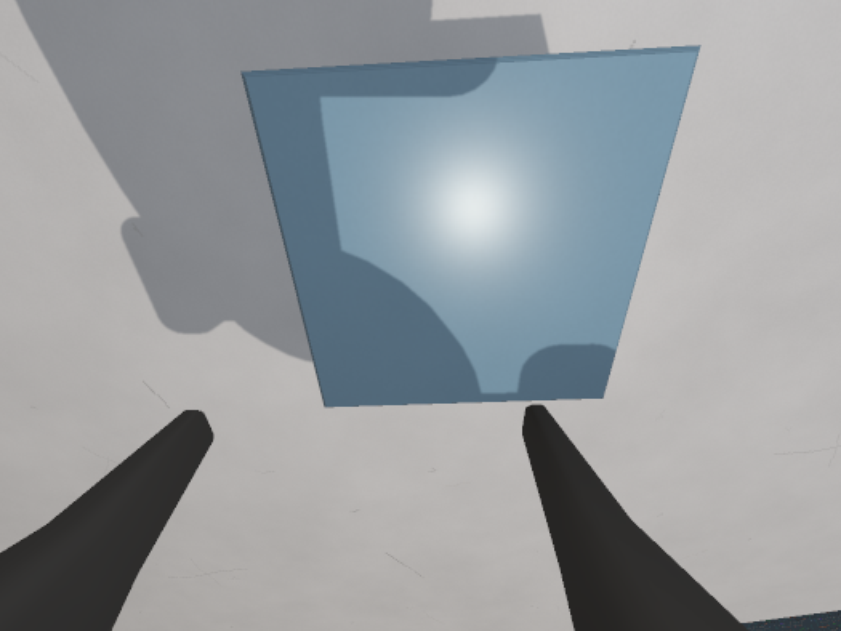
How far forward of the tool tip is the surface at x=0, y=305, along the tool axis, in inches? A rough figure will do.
About 2 inches.

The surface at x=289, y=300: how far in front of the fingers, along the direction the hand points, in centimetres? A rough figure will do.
About 5 centimetres.

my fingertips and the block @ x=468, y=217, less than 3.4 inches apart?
Yes.

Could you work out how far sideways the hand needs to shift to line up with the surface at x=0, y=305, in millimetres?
149 millimetres to the left.

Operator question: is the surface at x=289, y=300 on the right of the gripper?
No.

